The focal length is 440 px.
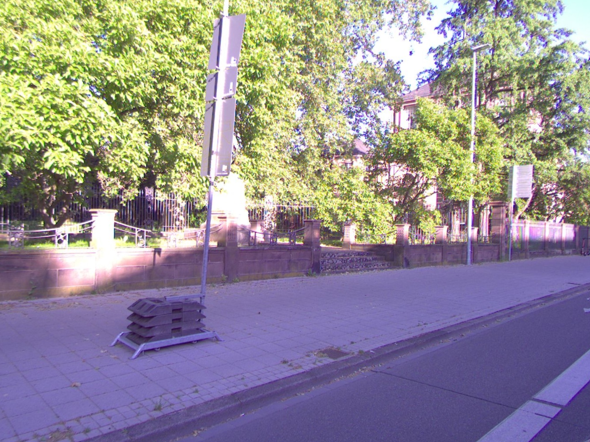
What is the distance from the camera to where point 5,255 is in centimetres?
636

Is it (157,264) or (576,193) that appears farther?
(576,193)

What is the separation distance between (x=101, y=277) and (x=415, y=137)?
14728 millimetres

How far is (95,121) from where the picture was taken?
5970mm

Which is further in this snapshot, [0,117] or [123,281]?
[123,281]

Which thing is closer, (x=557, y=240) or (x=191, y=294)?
(x=191, y=294)

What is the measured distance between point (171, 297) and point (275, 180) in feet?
86.1

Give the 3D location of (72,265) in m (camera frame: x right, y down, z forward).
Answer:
(-3.86, 0.74, 7.17)

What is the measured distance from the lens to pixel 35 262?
6723mm

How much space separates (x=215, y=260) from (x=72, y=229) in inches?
125

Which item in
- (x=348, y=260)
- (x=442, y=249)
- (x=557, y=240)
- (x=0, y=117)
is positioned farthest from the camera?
(x=557, y=240)

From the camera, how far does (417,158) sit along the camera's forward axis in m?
18.6

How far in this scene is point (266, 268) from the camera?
10640 millimetres

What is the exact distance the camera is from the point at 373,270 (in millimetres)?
13684

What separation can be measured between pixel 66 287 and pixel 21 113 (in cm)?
305

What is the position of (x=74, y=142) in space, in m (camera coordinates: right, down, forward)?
(-3.10, -1.07, 5.83)

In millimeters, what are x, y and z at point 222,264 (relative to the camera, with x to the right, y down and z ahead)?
(-1622, 937, 9592)

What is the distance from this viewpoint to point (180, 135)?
8.06 m

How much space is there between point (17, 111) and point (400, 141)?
54.2 ft

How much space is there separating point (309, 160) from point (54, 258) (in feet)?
95.9

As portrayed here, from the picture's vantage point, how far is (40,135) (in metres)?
5.48

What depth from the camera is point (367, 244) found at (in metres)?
16.6

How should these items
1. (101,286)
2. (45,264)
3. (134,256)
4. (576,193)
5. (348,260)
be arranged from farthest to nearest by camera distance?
(576,193) > (348,260) > (134,256) > (101,286) > (45,264)
